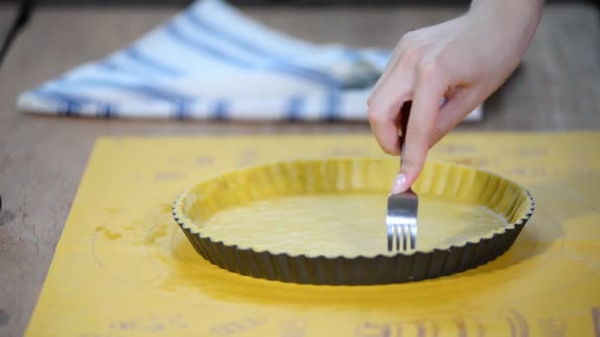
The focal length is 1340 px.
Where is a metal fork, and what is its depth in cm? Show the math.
Location: (402, 203)
Edge pixels: (402, 250), (408, 102)
Apparent size = √((408 - 402)² + (250 - 102)²) = 148 px
Actual size ≈ 12.0 cm
Depth = focal length × actual size / apparent size = 1340 × 12.0 / 148 = 108.6 cm
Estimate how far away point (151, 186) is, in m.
1.357
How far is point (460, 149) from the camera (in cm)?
147.2
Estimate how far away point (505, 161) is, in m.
1.416
